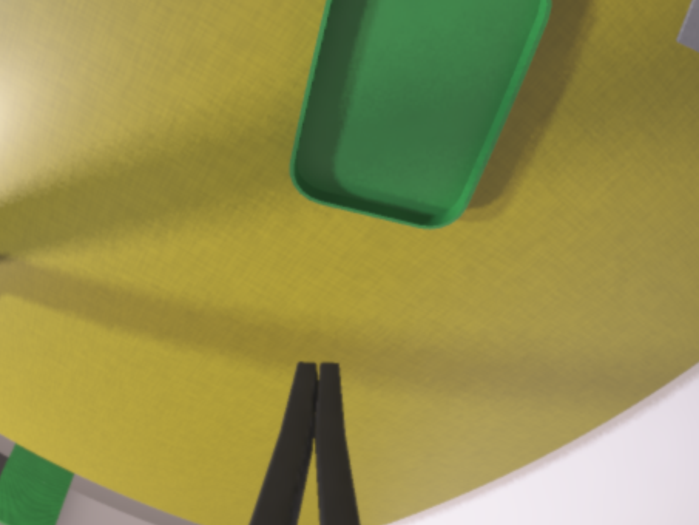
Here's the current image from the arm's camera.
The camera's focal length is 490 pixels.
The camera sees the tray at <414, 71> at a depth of 199 millimeters.
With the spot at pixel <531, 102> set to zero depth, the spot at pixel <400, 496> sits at 301 millimeters.
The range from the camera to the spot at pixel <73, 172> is 249 millimeters.
